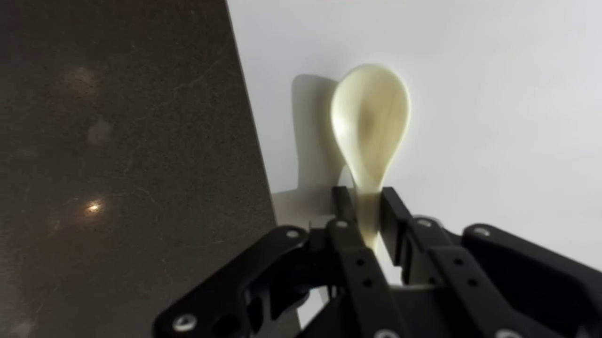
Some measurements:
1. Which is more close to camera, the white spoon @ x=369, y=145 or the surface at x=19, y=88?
The white spoon @ x=369, y=145.
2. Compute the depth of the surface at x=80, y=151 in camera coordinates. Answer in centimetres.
85.7 cm.
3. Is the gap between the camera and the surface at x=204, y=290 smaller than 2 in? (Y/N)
N.
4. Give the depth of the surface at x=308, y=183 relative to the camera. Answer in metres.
0.167 m.
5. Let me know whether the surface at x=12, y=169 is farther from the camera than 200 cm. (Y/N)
N.
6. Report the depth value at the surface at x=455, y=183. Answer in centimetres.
17.1 cm.
